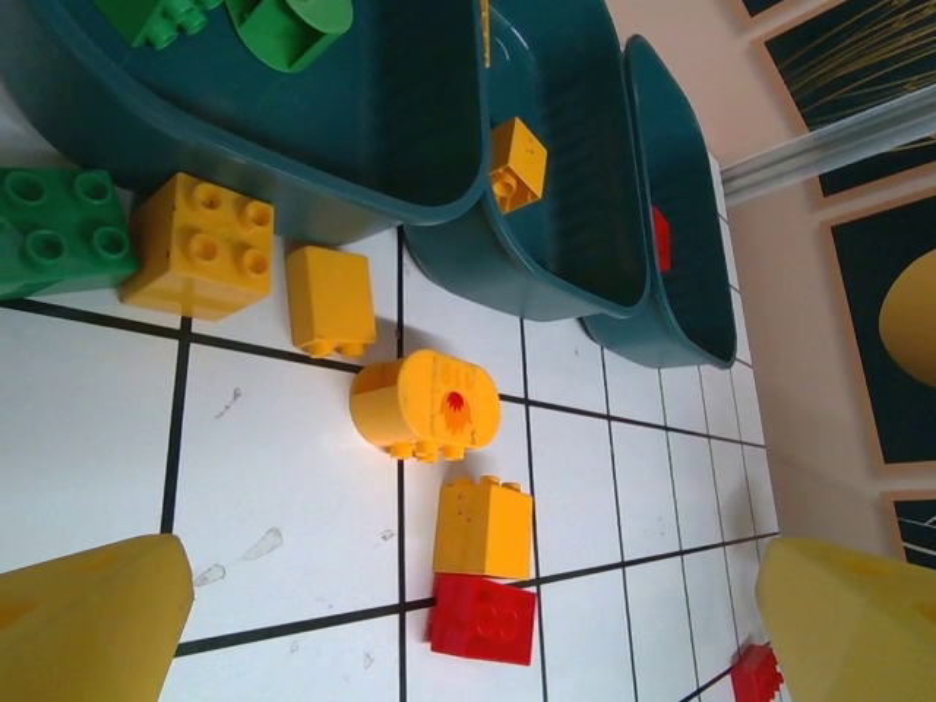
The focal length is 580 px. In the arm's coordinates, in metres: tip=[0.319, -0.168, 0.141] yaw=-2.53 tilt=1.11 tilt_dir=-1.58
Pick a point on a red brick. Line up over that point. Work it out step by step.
Red brick: pixel (486, 619)
Where the gripper would land: (142, 564)
Offset right in the image ≈ 0.136 m
Offset up in the image ≈ -0.021 m
Image right, in the arm's axes = (cos(yaw), sin(yaw)) = (cos(-2.53), sin(-2.53)) = (-0.819, -0.574)
Image up, in the arm's axes = (-sin(yaw), cos(yaw)) = (0.574, -0.819)
Move = offset right · image right + offset up · image up = 0.136 · (-0.819, -0.574) + (-0.021) · (0.574, -0.819) = (-0.123, -0.061) m
Target = tip + move = (0.319, -0.168) + (-0.123, -0.061) = (0.196, -0.229) m
Distance to move = √((-0.123)² + (-0.061)²) = 0.137 m
Already lined up (within 0.02 m)? 0.137 ≥ 0.02, so no
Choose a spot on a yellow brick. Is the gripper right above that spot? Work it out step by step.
Yellow brick: pixel (486, 528)
Where the gripper would land: (142, 564)
Offset right in the image ≈ 0.127 m
Offset up in the image ≈ 0.016 m
Image right, in the arm's axes = (cos(yaw), sin(yaw)) = (cos(-2.53), sin(-2.53)) = (-0.819, -0.574)
Image up, in the arm's axes = (-sin(yaw), cos(yaw)) = (0.574, -0.819)
Move = offset right · image right + offset up · image up = 0.127 · (-0.819, -0.574) + 0.016 · (0.574, -0.819) = (-0.095, -0.086) m
Target = tip + move = (0.319, -0.168) + (-0.095, -0.086) = (0.224, -0.254) m
Distance to move = √((-0.095)² + (-0.086)²) = 0.128 m
Lined up (within 0.02 m)? 0.128 ≥ 0.02, so no
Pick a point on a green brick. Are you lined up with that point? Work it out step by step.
Green brick: pixel (59, 227)
Where the gripper would land: (142, 564)
Offset right in the image ≈ -0.047 m
Offset up in the image ≈ 0.087 m
Image right, in the arm's axes = (cos(yaw), sin(yaw)) = (cos(-2.53), sin(-2.53)) = (-0.819, -0.574)
Image up, in the arm's axes = (-sin(yaw), cos(yaw)) = (0.574, -0.819)
Move = offset right · image right + offset up · image up = -0.047 · (-0.819, -0.574) + 0.087 · (0.574, -0.819) = (0.088, -0.044) m
Target = tip + move = (0.319, -0.168) + (0.088, -0.044) = (0.407, -0.212) m
Distance to move = √(0.088² + (-0.044)²) = 0.098 m
Lined up (within 0.02 m)? 0.098 ≥ 0.02, so no
